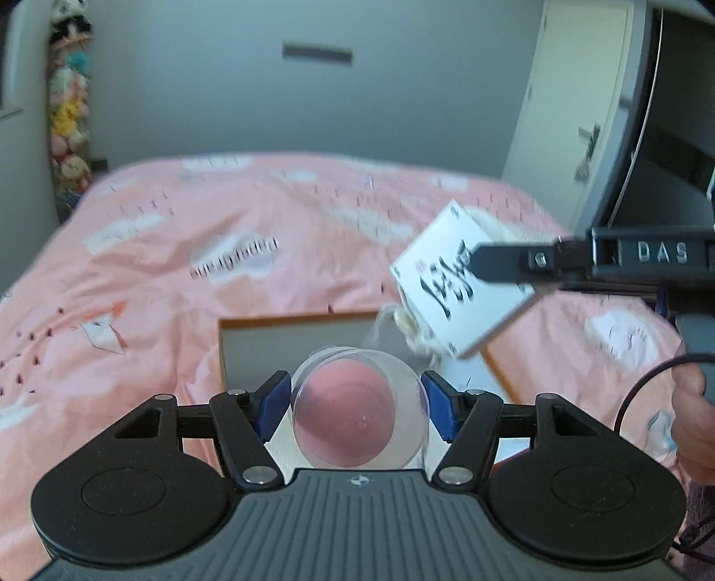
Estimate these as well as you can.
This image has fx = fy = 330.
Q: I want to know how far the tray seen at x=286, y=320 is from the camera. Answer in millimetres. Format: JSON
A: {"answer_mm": 347}
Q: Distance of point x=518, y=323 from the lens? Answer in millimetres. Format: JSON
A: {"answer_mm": 475}
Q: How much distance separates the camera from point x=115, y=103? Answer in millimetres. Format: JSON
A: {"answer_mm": 1286}
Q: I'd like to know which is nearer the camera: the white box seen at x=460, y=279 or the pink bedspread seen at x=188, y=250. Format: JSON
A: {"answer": "white box"}
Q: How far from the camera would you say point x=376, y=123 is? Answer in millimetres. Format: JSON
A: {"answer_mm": 1977}
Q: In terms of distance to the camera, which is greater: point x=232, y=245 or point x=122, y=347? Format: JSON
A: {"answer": "point x=232, y=245"}
